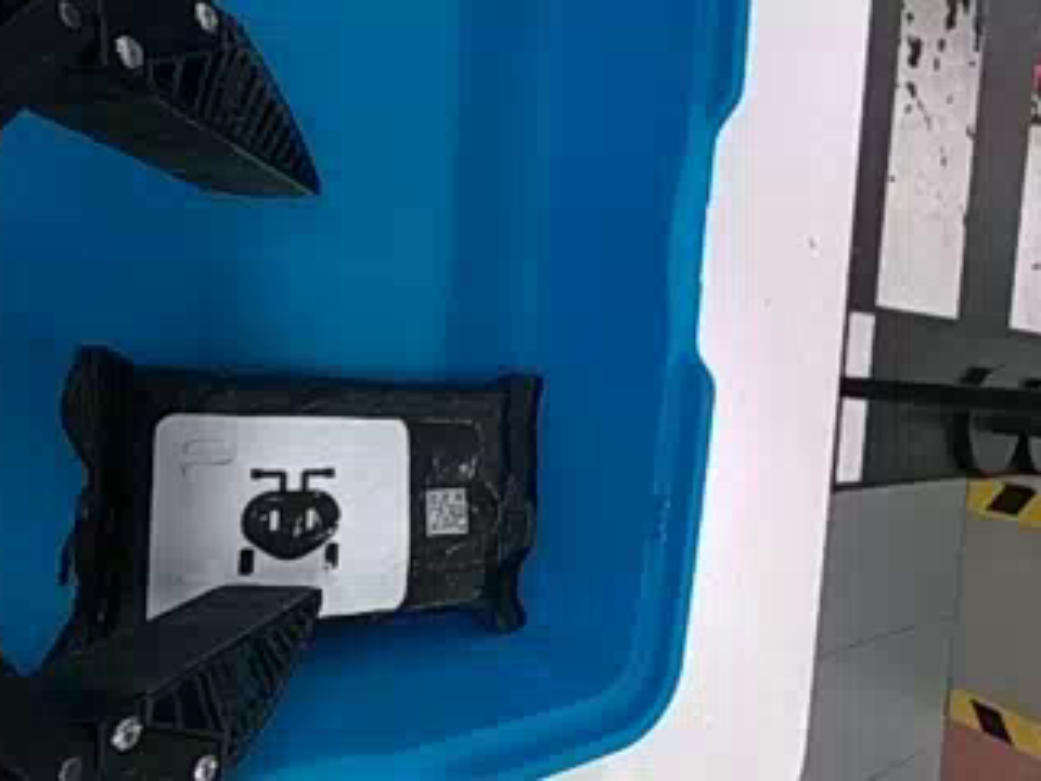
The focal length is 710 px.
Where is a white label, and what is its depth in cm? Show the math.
Location: (255, 476)
Endpoints: (154, 517), (408, 517)
Apparent size = 408 - 154 = 254 px
Real size: about 6.6 cm
Depth = focal length * real size / apparent size = 710 * 6.6 / 254 = 18.4 cm
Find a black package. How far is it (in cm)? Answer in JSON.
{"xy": [339, 486], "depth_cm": 19.8}
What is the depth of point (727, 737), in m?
0.36
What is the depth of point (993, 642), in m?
2.00
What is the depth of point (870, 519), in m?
1.79
